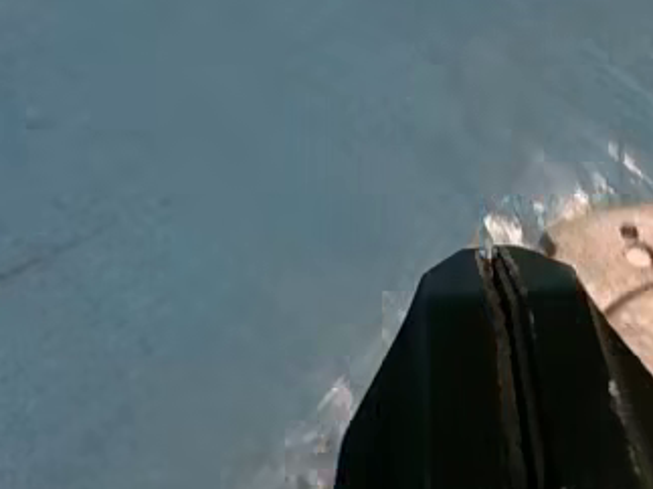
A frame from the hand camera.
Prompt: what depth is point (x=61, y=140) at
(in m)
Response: 0.180 metres

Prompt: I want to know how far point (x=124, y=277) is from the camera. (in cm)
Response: 16.2 centimetres

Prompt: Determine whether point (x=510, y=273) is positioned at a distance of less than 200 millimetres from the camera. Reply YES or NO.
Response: YES

